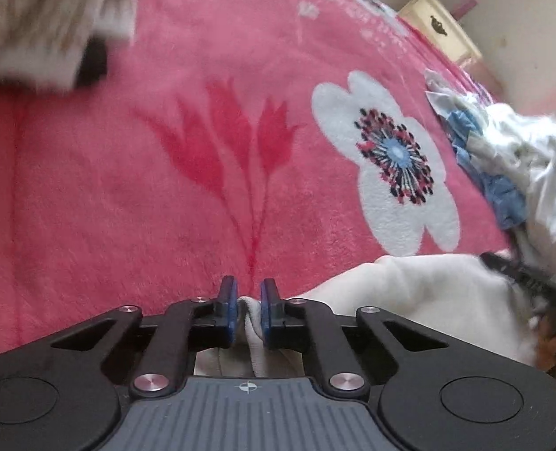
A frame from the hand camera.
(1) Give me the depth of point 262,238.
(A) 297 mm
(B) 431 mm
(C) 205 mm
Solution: (C)
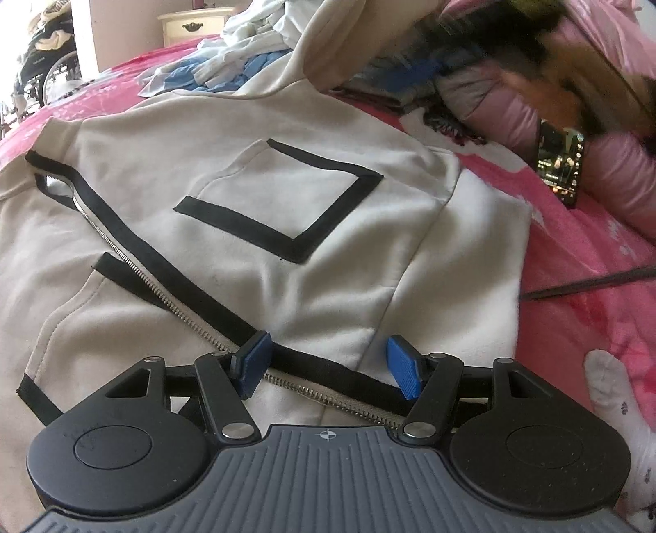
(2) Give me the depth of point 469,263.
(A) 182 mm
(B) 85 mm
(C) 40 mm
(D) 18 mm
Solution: (A)
